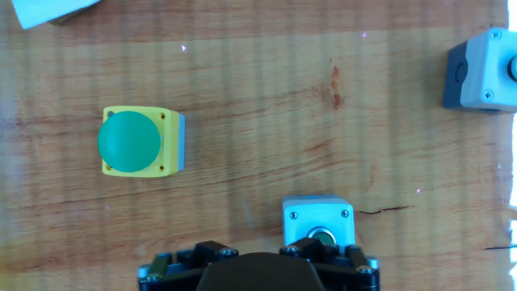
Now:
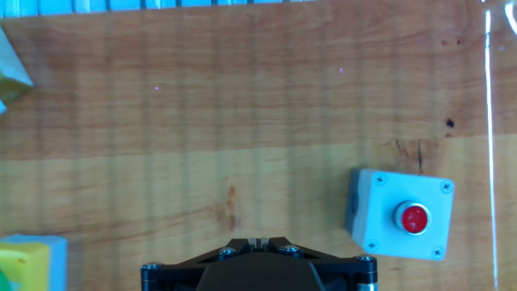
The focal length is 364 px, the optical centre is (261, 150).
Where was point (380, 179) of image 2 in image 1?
[495, 35]
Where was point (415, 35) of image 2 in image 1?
out of view
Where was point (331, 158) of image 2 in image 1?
[430, 40]
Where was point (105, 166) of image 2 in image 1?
[218, 48]
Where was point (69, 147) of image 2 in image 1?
[186, 30]
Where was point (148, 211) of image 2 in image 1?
[258, 90]
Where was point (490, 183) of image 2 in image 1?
out of view
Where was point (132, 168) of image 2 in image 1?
[243, 50]
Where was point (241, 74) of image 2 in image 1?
out of view
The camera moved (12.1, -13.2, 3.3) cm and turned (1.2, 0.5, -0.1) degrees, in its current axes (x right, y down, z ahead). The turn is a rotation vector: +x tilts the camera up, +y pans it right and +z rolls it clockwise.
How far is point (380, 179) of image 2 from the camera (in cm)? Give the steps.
Same point in image 1: (495, 35)
Lens distortion: small
With the camera's turn undone = (495, 35) rotated by (-1.2, -0.5, 0.1) degrees = (489, 44)
Parallax in y = 44 - 179 = -135 px
Pixels from centre = 44 - 150 = -106 px
Depth = (focal length · move down - pixels from centre · move ahead) / parallax = (364 · (-13.2) - (-106) · 3.3) / (-135) = (-4804.8 - (-349.8)) / (-135) = -4455 / (-135) = 33.0 cm
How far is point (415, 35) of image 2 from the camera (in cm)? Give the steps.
Same point in image 1: out of view, so can't triangulate
Depth ≈ 41.2 cm
